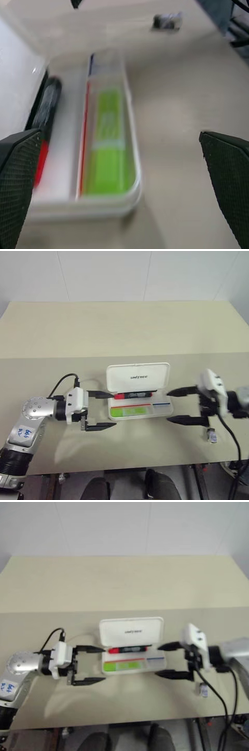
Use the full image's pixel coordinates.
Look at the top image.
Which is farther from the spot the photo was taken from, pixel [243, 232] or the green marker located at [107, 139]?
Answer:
Farther: the green marker located at [107, 139]
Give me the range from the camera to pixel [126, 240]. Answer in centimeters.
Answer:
Its depth is about 12.7 cm.
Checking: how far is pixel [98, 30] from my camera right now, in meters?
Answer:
It's 0.343 m away.
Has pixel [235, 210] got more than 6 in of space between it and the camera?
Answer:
no
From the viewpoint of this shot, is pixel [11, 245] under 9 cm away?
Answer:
yes
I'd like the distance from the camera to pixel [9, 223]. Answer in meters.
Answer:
Estimated at 0.066 m.
